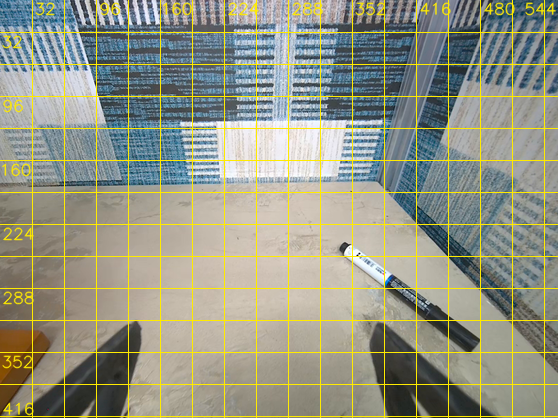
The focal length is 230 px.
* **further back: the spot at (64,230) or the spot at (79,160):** the spot at (79,160)
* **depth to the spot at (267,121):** 18.0 inches
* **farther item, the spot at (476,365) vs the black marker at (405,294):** the black marker at (405,294)
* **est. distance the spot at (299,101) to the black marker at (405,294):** 13.5 inches
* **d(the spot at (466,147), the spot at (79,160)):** 26.7 inches
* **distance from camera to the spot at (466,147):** 14.3 inches
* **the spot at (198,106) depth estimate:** 16.8 inches
